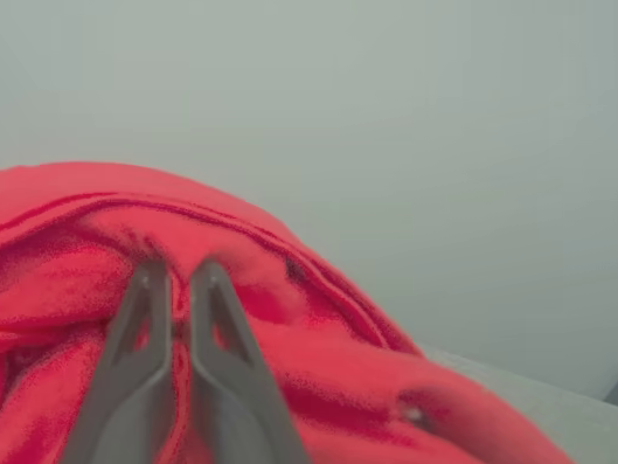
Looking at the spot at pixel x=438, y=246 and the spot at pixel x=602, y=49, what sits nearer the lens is the spot at pixel x=602, y=49.
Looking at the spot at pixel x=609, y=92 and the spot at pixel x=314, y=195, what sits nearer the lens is the spot at pixel x=609, y=92.
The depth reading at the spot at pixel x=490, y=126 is 521mm.
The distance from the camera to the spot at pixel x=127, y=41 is 554mm.
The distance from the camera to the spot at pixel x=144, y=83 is 573mm.
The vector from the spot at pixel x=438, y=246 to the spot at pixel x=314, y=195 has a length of 127mm.
